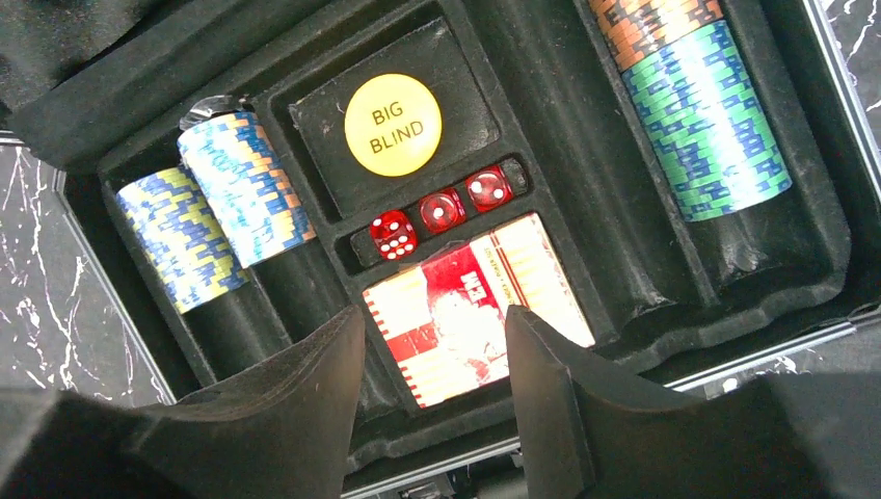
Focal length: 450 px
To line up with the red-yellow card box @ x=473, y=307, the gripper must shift right.
